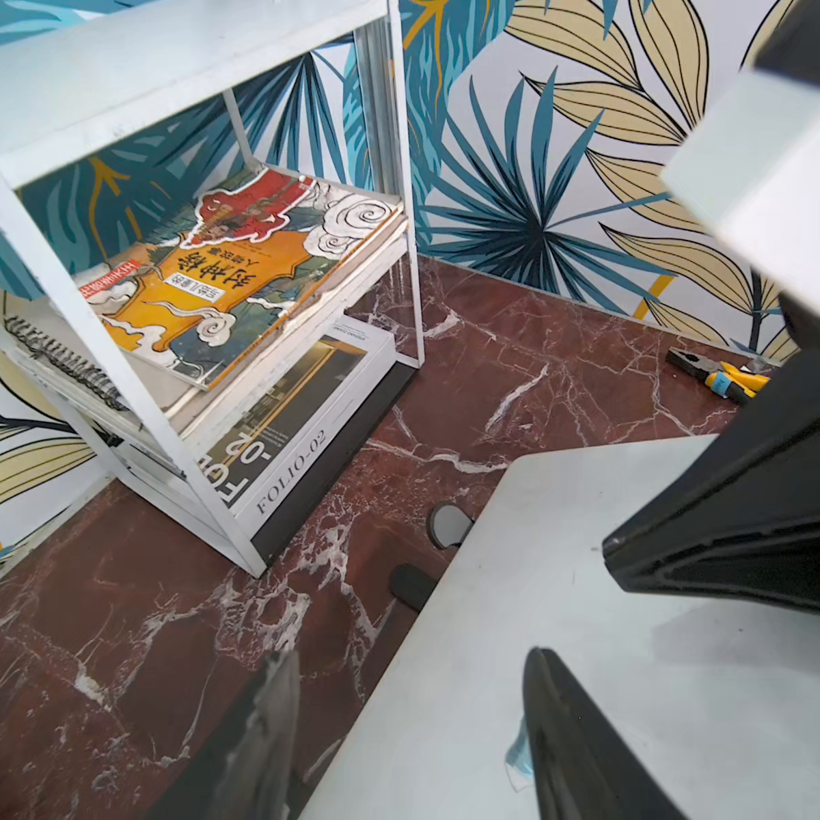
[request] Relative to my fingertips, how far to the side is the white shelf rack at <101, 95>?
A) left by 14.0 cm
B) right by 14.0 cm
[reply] A
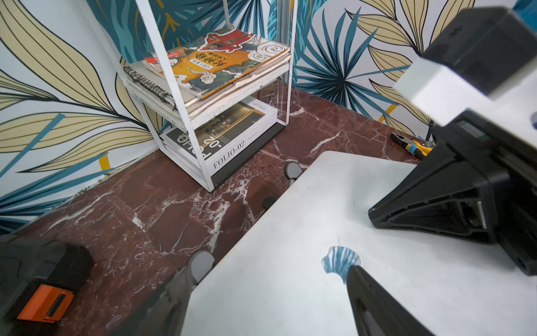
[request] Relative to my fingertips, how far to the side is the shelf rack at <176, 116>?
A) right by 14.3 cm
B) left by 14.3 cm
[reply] B
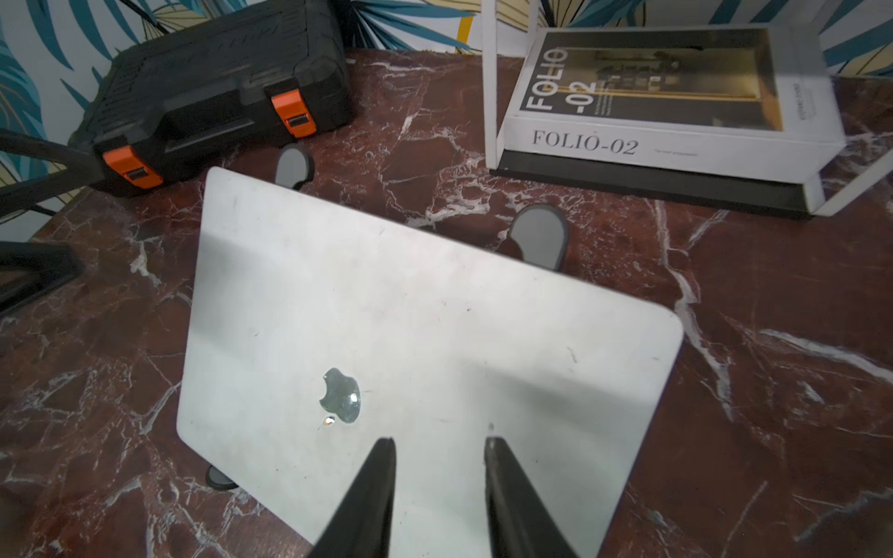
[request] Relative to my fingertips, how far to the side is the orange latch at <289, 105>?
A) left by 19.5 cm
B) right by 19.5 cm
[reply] A
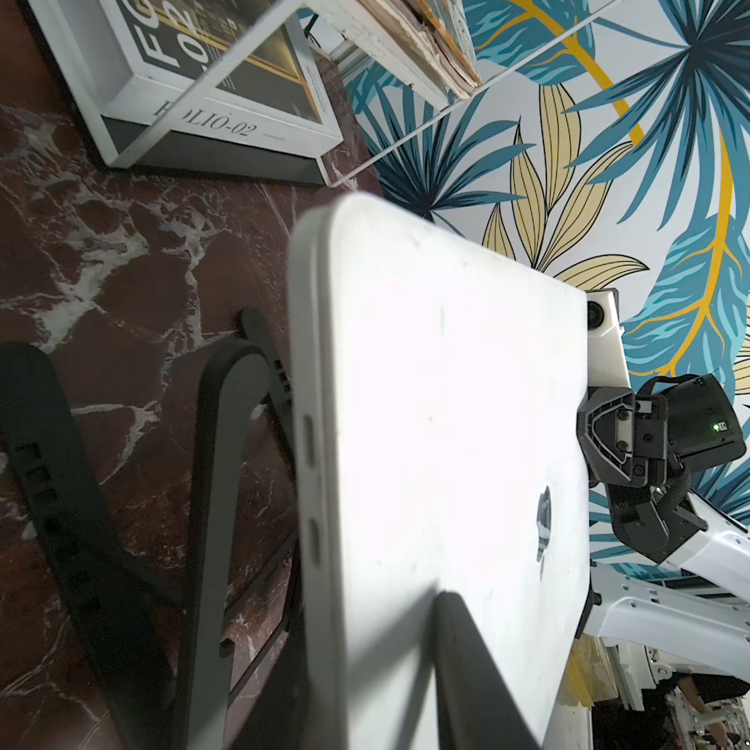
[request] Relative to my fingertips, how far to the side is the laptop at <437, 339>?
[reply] right by 1.2 cm
